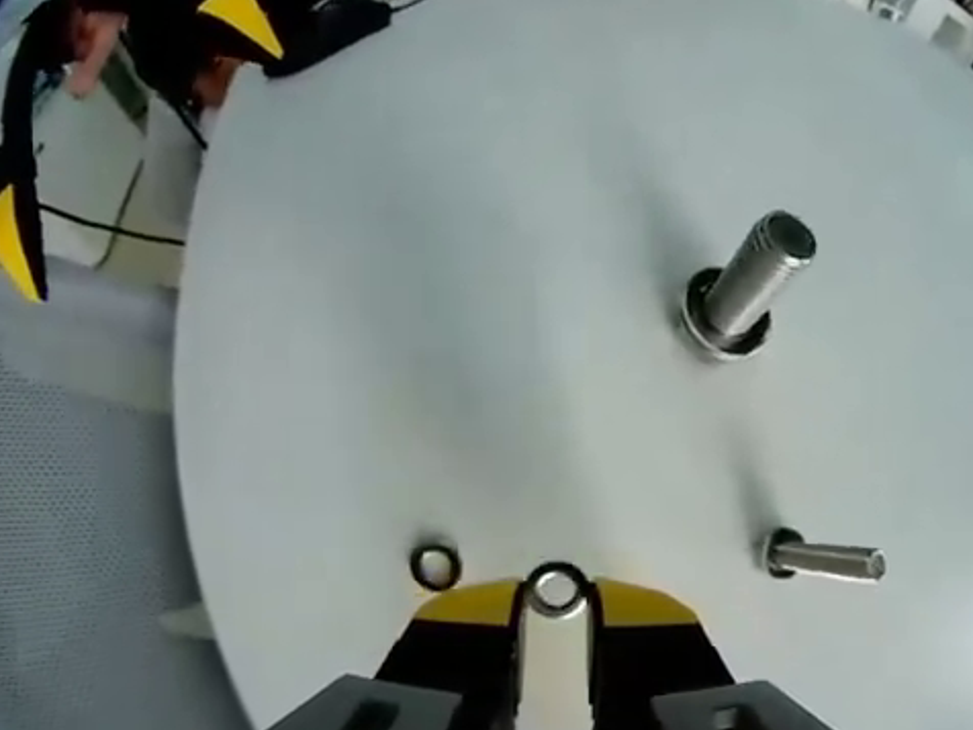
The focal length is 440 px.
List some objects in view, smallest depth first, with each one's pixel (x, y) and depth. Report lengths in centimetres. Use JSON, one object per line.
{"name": "silver metal bolt", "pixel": [785, 555], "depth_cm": 12.3}
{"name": "silver metal bolt", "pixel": [724, 311], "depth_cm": 13.1}

